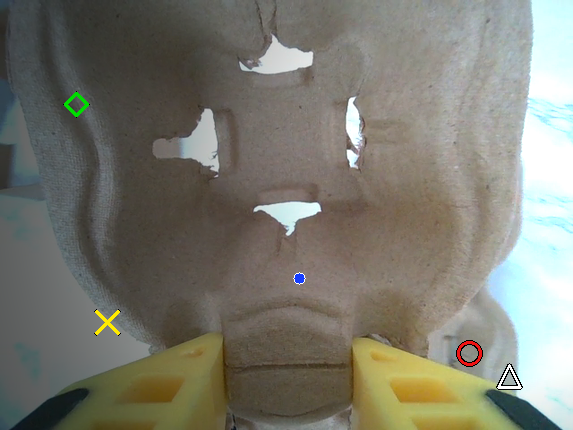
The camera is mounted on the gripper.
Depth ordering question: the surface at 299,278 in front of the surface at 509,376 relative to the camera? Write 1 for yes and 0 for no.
1
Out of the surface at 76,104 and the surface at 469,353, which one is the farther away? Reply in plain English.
The surface at 469,353, by depth.
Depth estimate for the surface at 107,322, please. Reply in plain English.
Looks like 372 mm.
